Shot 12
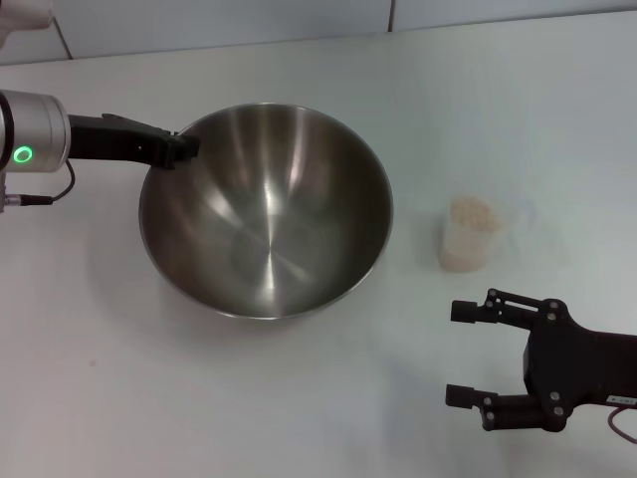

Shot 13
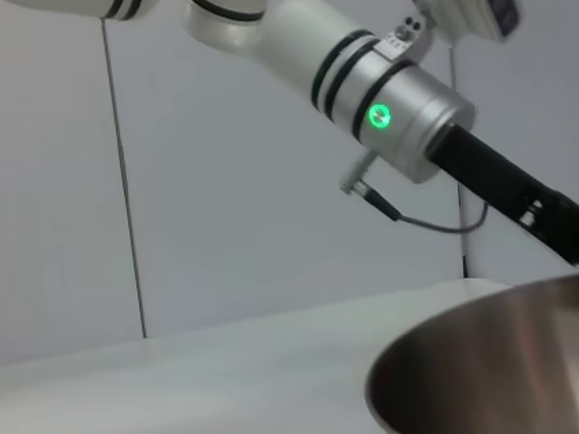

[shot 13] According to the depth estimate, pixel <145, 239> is 914 millimeters from the camera.
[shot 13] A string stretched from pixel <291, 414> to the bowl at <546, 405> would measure 221 millimeters.
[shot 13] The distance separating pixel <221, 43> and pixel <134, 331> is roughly 443 millimeters.
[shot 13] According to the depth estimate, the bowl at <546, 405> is 493 millimeters from the camera.
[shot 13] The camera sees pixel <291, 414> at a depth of 651 millimeters.
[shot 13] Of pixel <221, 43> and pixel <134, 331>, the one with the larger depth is pixel <134, 331>.
